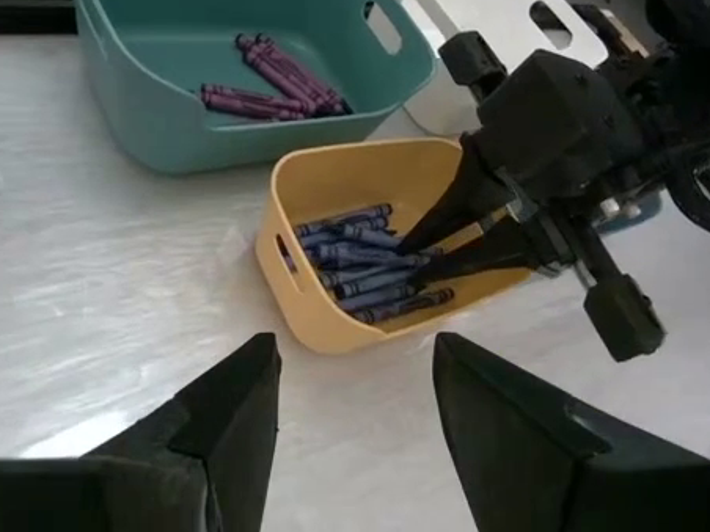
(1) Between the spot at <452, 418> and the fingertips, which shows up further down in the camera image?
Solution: the spot at <452, 418>
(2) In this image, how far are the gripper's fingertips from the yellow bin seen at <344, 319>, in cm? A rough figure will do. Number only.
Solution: 13
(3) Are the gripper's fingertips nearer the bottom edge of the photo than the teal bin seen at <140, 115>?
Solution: yes
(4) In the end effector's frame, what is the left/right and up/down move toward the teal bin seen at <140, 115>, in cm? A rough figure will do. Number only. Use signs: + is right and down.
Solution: (-9, -4)
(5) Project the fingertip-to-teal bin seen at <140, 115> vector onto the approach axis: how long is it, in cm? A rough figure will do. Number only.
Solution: 17
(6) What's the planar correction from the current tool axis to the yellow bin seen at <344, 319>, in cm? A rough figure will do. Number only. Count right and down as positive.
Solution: (1, 5)
